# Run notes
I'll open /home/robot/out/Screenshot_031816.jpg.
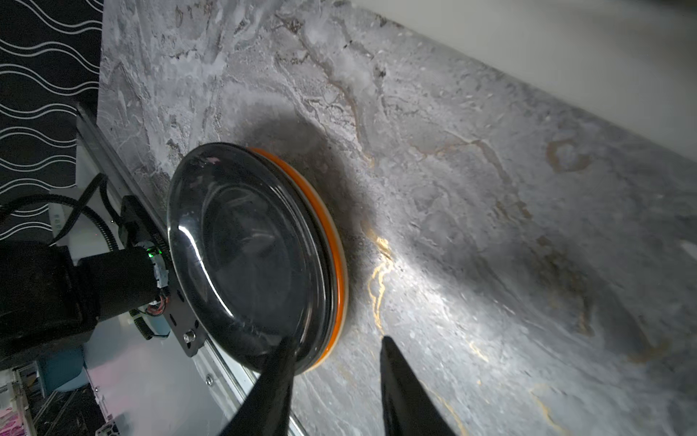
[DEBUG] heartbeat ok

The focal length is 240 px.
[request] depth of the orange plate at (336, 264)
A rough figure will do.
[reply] The camera depth at the orange plate at (336, 264) is 13 centimeters.
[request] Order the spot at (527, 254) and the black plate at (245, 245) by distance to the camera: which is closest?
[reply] Comparing the spot at (527, 254) with the black plate at (245, 245), the nearer to the camera is the spot at (527, 254).
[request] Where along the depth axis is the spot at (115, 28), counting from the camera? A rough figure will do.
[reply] The spot at (115, 28) appears at a camera distance of 29 centimeters.
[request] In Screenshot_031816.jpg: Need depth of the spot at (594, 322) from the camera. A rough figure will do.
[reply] The spot at (594, 322) is at a depth of 10 centimeters.
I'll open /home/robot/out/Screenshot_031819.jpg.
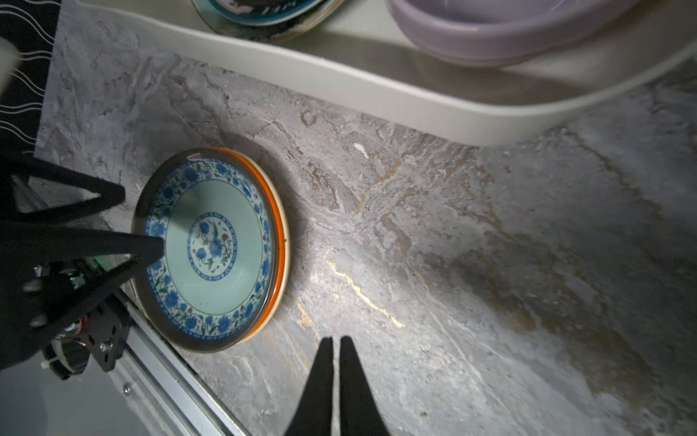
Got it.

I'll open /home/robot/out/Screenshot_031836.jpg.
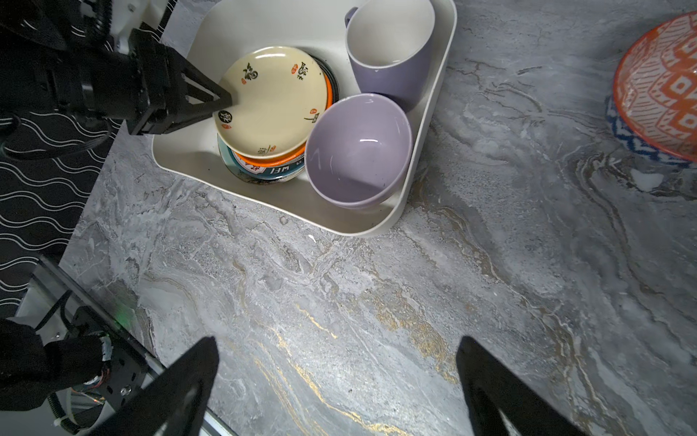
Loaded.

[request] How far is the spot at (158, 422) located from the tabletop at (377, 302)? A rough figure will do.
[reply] The real-world distance between the spot at (158, 422) and the tabletop at (377, 302) is approximately 23 centimeters.
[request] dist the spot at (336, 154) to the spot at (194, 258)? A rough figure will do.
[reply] Taking depth into account, the spot at (336, 154) and the spot at (194, 258) are 27 centimeters apart.
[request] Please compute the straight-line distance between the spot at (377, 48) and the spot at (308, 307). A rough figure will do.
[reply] The distance of the spot at (377, 48) from the spot at (308, 307) is about 30 centimeters.
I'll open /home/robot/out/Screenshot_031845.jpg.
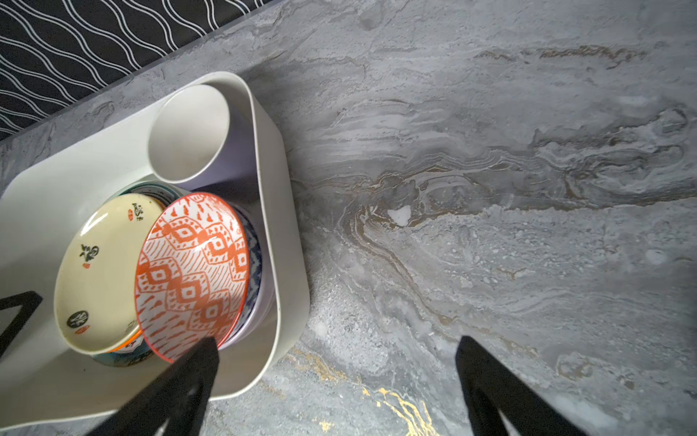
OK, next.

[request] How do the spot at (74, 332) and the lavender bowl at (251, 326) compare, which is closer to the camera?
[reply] The nearer to the camera, of the spot at (74, 332) and the lavender bowl at (251, 326), is the lavender bowl at (251, 326).
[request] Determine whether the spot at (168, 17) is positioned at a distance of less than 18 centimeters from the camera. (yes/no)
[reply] no
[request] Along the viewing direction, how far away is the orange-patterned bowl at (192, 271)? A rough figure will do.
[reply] From the viewpoint of this photo, the orange-patterned bowl at (192, 271) is 23 centimeters away.
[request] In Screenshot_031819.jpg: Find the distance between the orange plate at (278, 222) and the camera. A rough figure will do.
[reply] From where the picture was taken, the orange plate at (278, 222) is about 18 centimeters away.
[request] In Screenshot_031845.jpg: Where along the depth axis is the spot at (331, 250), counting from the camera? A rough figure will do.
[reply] Relative to the camera, the spot at (331, 250) sits at a depth of 24 centimeters.
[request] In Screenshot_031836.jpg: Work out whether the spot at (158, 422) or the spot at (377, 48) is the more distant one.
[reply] Depth comparison of the spot at (158, 422) and the spot at (377, 48): the farther is the spot at (377, 48).
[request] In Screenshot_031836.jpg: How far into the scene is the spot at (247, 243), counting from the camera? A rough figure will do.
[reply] The estimated depth of the spot at (247, 243) from the camera is 35 centimeters.
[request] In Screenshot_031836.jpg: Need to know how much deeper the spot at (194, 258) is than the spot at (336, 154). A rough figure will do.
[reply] Relative to the spot at (336, 154), the spot at (194, 258) is further back by 9 centimeters.
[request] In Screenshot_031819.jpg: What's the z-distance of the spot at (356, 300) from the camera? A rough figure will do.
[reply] The spot at (356, 300) is at a depth of 17 centimeters.
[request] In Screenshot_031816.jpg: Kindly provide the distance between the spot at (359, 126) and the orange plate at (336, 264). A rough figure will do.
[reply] The estimated distance from the orange plate at (336, 264) to the spot at (359, 126) is 8 centimeters.
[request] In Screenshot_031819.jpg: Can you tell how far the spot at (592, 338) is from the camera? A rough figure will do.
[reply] The photo places the spot at (592, 338) at a depth of 12 centimeters.
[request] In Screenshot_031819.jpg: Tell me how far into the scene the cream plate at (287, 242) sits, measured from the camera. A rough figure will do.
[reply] The distance between the lens and the cream plate at (287, 242) is 18 centimeters.
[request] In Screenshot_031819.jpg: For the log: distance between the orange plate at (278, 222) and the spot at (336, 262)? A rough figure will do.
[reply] The segment joining the orange plate at (278, 222) and the spot at (336, 262) has a length of 5 centimeters.
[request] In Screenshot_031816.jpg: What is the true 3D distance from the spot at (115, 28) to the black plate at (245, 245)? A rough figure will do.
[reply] The direct distance between the spot at (115, 28) and the black plate at (245, 245) works out to 33 centimeters.
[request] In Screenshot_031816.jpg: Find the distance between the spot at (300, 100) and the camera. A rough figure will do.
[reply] The distance from the camera to the spot at (300, 100) comes out to 16 centimeters.
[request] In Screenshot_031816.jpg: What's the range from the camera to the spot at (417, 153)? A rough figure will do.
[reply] From where the picture was taken, the spot at (417, 153) is about 13 centimeters away.
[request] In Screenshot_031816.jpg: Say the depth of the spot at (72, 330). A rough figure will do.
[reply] The camera sees the spot at (72, 330) at a depth of 20 centimeters.
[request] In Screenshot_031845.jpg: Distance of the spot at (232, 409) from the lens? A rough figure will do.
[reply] Along the camera's viewing axis, the spot at (232, 409) is 24 centimeters out.
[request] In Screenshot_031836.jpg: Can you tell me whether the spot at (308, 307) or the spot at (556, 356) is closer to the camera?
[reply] Between the spot at (556, 356) and the spot at (308, 307), the nearer to the camera turns out to be the spot at (556, 356).
